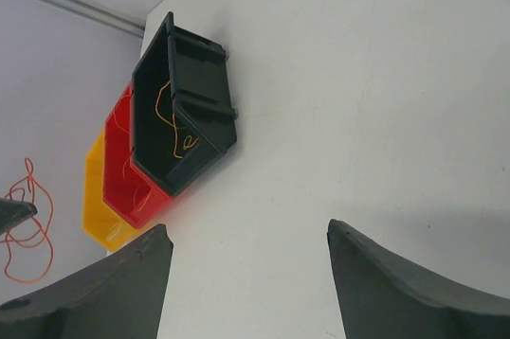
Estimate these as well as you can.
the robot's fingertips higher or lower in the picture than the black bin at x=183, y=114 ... lower
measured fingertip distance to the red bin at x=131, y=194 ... 426 millimetres
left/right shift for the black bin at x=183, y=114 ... left: 68 millimetres
